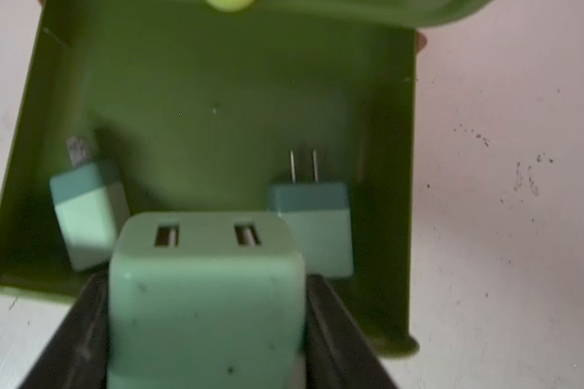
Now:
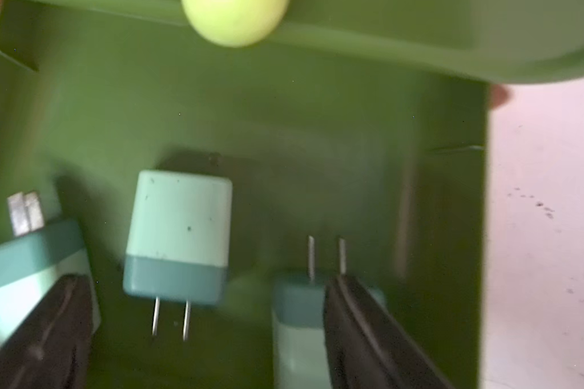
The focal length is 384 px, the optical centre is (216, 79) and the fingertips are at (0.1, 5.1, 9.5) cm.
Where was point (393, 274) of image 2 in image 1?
[354, 177]
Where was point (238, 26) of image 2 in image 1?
out of view
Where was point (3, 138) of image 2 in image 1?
[52, 100]
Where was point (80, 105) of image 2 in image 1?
[111, 72]
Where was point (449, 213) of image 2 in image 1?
[393, 129]
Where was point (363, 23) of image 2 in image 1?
out of view
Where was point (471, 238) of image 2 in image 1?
[407, 143]
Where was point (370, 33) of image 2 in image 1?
out of view
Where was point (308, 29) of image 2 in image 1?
out of view
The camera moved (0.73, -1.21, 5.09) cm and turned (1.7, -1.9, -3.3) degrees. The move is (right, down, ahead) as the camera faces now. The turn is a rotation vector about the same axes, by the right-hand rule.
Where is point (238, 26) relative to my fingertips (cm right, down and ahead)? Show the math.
In image 1: out of view, so can't triangulate
Depth ≈ 7.9 cm
Right of the camera = (x - centre x) · depth / focal length = (238 - 216) · 7.9 / 384 = 0.5 cm
Down from the camera = (y - centre y) · depth / focal length = (26 - 79) · 7.9 / 384 = -1.1 cm
From the fingertips = (right, down, depth) - fingertips = (0.5, -1.1, 7.9) - (0.1, 5.1, 9.5) = (0.4, -6.2, -1.6) cm
Between the fingers? no
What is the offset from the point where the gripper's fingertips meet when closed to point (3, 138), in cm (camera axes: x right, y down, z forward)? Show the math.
In image 1: (52, 100)
Lens distortion: small
Corrected for the turn = (52, 100) rotated by (-1.7, 1.9, 3.3) degrees = (65, 102)
Disparity in x = 65 - 3 = 62 px
Pixels from centre = 65 - 216 = -151 px
Depth = (focal length · move right - pixels from centre · move ahead) / disparity = (384 · 0.73 - (-151) · 5.09) / 62 = (280.32 - (-768.59)) / 62 = 1048.91 / 62 = 16.9 cm
Right of the camera ≈ -9.3 cm
Down from the camera ≈ 2.4 cm
From the fingertips = (right, down, depth) - fingertips = (-9.3, 2.4, 16.9) - (0.1, 5.1, 9.5) = (-9.4, -2.7, 7.4) cm
Between the fingers? no
